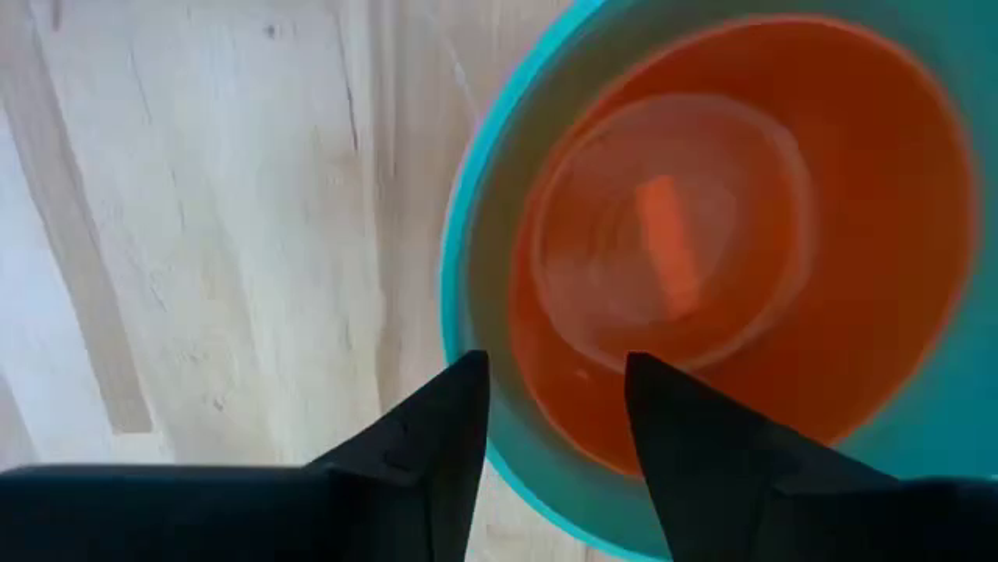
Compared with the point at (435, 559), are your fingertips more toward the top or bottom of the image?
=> top
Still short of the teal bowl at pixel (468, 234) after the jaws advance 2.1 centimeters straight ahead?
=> no
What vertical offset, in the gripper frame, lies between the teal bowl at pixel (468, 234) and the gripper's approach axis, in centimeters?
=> up 3 centimeters
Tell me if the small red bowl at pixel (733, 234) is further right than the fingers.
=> yes
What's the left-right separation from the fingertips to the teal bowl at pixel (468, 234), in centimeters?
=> left 2 centimeters
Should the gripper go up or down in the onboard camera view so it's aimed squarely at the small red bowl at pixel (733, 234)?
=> up
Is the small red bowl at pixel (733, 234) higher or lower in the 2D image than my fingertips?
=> higher
